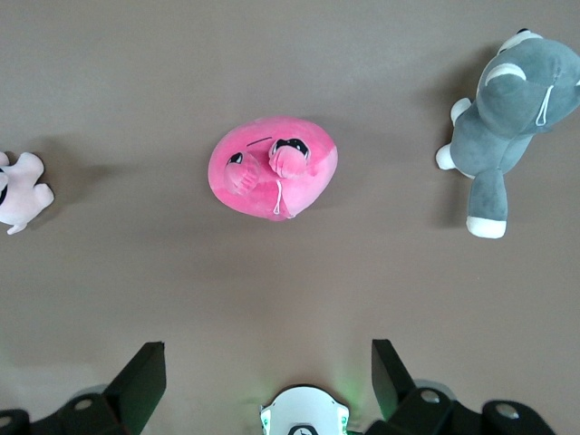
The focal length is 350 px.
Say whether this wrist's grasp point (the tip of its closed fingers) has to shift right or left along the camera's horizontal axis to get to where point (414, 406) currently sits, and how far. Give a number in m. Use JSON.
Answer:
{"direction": "right", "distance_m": 0.046}

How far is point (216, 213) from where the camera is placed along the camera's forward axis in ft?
2.034

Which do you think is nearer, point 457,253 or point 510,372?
point 457,253

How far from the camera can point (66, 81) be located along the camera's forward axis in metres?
0.554

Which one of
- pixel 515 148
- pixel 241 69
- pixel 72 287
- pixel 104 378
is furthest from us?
pixel 104 378

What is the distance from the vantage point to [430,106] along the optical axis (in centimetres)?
55.2

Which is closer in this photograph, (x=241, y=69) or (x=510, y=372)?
(x=241, y=69)

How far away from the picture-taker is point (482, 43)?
0.520 meters

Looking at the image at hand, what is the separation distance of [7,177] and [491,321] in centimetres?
88.0

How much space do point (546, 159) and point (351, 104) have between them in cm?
33.6

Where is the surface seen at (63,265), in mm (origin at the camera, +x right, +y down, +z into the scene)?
(-435, 88, 662)

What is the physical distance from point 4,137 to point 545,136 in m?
0.894

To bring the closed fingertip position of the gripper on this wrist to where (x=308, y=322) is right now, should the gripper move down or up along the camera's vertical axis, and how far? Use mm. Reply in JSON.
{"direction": "down", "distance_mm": 143}

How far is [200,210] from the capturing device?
619mm

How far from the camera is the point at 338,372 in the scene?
0.725 meters

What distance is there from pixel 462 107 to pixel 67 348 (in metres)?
0.872

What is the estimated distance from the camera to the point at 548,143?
564 millimetres

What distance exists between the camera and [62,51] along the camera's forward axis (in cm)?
54.0

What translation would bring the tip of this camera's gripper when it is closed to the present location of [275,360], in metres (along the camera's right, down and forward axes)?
(-0.022, 0.231, 0.555)

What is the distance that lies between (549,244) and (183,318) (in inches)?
27.38

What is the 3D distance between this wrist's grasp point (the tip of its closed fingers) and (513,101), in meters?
0.420

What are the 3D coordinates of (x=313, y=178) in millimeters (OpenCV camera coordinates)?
(28, -54, 463)

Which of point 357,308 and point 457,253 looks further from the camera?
point 357,308

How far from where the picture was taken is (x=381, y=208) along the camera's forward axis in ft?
1.999

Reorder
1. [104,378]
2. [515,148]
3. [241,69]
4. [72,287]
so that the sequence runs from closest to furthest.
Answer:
[515,148] < [241,69] < [72,287] < [104,378]

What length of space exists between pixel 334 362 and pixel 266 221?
332 mm

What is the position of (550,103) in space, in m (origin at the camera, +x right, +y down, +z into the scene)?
(0.304, -0.135, 0.408)
